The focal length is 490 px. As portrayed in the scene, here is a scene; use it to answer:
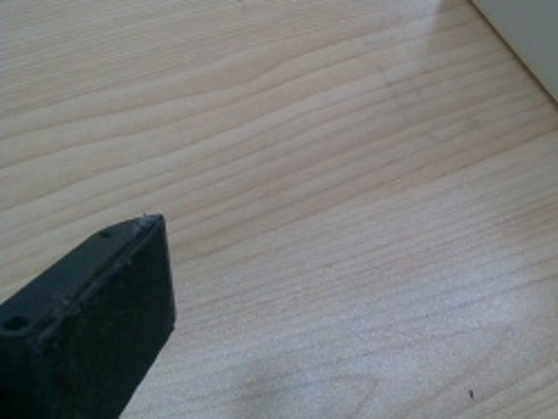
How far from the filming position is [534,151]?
6.66 inches

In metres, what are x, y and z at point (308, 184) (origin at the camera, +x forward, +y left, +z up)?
(0.177, -0.011, 0.009)

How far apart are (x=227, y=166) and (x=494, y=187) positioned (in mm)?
98

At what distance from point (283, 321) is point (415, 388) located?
45 mm

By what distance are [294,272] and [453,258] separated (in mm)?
53

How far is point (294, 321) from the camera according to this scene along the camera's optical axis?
0.504 ft

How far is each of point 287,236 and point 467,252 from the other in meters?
0.06

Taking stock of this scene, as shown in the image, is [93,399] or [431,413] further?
[431,413]

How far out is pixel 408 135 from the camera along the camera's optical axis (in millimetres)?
181

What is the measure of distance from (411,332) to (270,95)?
0.362 feet

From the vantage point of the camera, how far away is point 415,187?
170 mm

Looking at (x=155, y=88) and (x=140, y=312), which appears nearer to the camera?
(x=140, y=312)

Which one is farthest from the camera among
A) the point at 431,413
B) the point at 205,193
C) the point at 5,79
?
the point at 5,79

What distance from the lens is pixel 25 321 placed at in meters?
0.07

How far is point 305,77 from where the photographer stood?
8.00 inches

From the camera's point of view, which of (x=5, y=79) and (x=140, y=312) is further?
(x=5, y=79)

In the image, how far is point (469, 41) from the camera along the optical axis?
200 millimetres

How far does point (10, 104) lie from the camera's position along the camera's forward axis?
0.22 meters

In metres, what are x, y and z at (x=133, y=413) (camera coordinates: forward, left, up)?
(0.148, 0.042, -0.059)

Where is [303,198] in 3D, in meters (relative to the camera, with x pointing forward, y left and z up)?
(0.175, -0.009, 0.004)

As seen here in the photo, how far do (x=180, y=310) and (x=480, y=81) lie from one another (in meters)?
0.14

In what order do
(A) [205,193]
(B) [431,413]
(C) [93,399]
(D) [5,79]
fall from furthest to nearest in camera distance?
(D) [5,79]
(A) [205,193]
(B) [431,413]
(C) [93,399]

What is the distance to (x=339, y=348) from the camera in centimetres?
14.7
